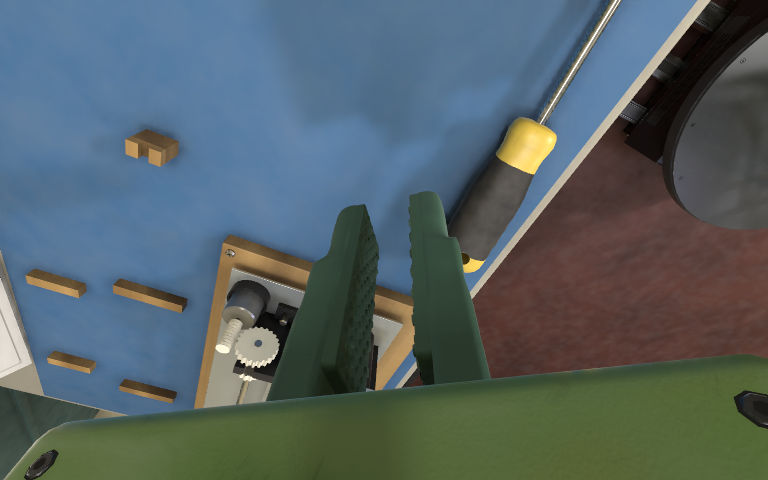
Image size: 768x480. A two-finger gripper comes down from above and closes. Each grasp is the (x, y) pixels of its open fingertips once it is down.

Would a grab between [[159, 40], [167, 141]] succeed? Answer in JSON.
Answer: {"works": false, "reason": "finger_hits_object"}

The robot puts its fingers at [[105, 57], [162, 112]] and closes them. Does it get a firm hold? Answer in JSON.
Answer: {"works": false, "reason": "misses"}

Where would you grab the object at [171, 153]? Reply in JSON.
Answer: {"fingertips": [[134, 118], [183, 166]]}

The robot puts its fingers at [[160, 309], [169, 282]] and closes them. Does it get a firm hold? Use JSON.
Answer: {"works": true}

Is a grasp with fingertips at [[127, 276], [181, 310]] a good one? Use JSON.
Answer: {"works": false, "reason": "slips"}

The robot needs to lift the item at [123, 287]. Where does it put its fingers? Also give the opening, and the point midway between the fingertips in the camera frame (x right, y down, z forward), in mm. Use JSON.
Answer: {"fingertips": [[137, 268], [165, 315]], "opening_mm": 56, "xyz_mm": [-199, 46, 294]}

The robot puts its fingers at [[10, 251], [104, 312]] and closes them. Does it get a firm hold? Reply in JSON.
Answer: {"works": false, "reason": "slips"}

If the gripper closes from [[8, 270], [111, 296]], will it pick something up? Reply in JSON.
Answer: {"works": true}

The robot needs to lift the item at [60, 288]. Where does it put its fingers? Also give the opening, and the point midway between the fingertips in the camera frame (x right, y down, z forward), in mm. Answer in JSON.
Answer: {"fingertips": [[18, 266], [99, 295]], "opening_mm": 63, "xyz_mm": [-276, 35, 292]}

